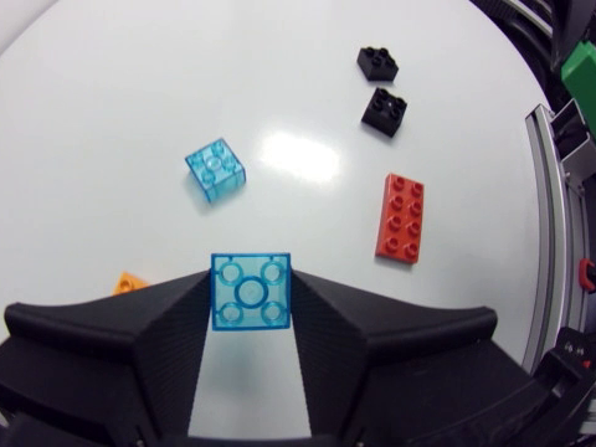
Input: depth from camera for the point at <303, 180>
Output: 20 cm
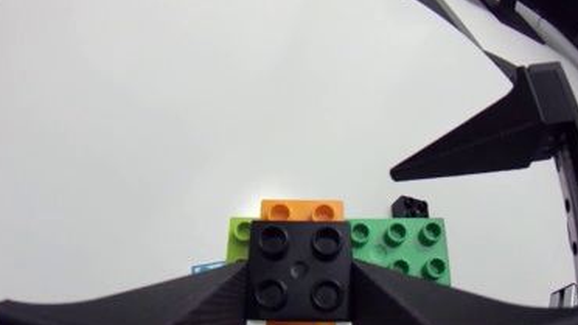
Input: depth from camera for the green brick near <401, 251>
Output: 14 cm
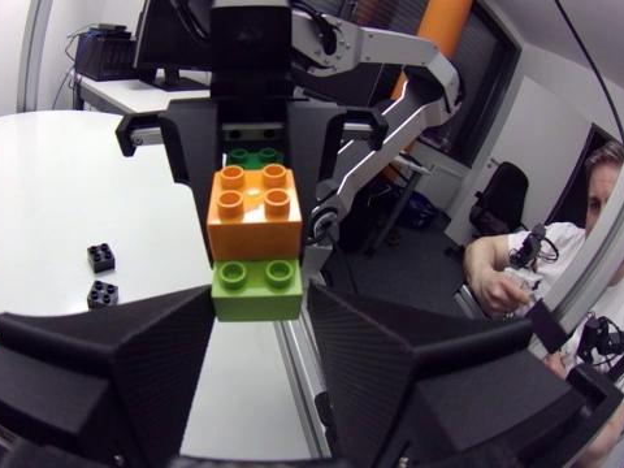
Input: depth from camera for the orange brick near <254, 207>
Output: 10 cm
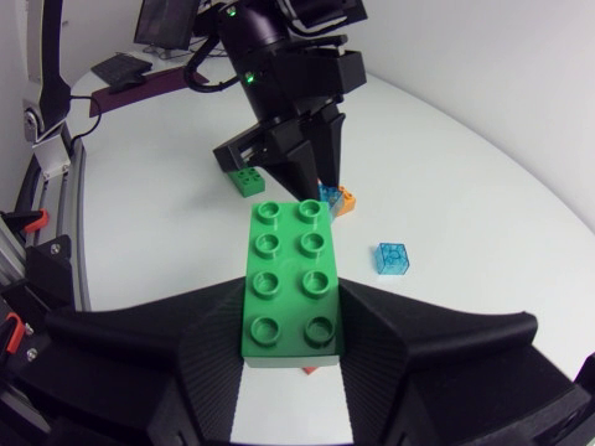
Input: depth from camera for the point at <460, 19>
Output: 51 cm
